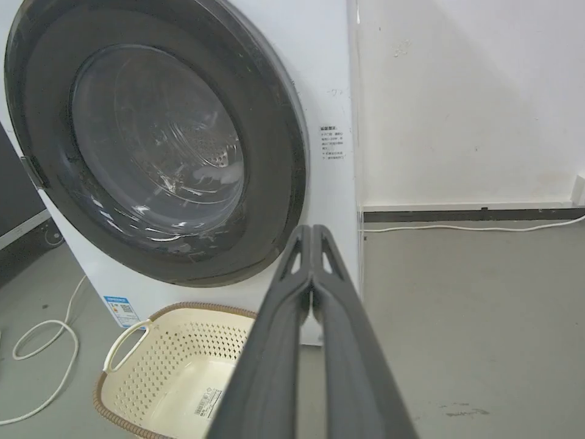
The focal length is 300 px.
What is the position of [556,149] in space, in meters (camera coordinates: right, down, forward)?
(0.772, -0.205, 0.820)

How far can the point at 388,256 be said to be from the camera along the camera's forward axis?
0.903 meters

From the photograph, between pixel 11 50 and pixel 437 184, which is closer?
pixel 11 50

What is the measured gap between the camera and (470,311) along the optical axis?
2.262ft

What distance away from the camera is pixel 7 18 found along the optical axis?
1.369ft

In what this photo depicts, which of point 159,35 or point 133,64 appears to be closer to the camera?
point 159,35

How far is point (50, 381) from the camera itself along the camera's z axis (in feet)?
2.283

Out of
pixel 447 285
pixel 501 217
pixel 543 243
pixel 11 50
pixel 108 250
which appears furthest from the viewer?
pixel 501 217

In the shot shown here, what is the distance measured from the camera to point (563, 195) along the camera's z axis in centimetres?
88.0

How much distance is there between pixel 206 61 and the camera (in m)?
0.364

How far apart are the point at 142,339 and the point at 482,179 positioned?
3.323ft

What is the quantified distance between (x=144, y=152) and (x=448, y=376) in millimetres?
714

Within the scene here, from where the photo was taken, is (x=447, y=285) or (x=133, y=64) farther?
(x=447, y=285)

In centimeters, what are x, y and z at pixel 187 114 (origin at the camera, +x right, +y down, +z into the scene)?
(-16.4, -16.4, 46.9)

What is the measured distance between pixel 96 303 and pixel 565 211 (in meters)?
1.484

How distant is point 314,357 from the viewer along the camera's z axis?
0.635m

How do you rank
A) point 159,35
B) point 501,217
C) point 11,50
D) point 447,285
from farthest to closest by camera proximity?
point 501,217, point 447,285, point 11,50, point 159,35

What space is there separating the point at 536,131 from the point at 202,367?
1080 millimetres

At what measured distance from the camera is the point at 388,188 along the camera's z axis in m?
0.996

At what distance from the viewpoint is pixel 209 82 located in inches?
14.93

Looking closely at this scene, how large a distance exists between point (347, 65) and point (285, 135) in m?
0.112

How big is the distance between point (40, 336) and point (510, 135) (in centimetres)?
145.3

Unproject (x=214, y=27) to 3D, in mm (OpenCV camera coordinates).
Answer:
(-86, -212, 326)
